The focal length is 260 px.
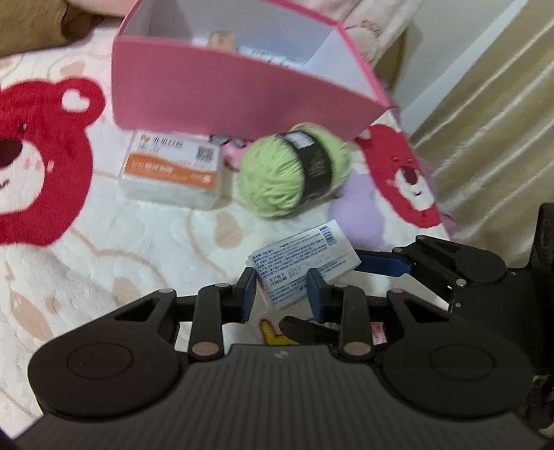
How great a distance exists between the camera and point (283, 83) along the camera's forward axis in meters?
0.211

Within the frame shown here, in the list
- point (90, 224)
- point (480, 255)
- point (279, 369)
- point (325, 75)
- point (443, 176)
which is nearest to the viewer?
point (279, 369)

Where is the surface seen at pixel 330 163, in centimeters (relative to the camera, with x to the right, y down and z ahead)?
(4.7, -4.7, 23.3)

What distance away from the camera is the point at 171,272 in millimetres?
193

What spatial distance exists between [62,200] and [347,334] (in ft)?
0.768

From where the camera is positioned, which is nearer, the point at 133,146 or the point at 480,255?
the point at 480,255

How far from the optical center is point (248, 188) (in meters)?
0.215

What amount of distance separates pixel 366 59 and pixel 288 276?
45.5 centimetres

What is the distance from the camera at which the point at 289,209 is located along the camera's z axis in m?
0.234

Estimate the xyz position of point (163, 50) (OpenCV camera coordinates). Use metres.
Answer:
(-0.087, -0.123, 0.151)

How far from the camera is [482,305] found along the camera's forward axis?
11.3cm

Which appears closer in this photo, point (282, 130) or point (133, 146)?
point (133, 146)

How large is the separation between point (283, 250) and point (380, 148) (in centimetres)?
31.6

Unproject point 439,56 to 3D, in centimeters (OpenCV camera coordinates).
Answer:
(57.3, -56.0, 65.8)

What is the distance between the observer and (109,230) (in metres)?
0.181

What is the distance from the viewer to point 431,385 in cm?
4.2

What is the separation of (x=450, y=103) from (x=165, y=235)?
0.790 m

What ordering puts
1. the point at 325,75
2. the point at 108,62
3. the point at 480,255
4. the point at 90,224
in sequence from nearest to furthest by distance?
the point at 480,255 < the point at 90,224 < the point at 108,62 < the point at 325,75

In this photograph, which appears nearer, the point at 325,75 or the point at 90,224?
the point at 90,224

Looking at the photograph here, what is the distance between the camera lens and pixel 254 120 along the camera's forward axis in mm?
255

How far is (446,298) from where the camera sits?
14.0 centimetres

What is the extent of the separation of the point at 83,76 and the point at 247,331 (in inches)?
13.17

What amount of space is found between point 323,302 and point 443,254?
0.391 feet
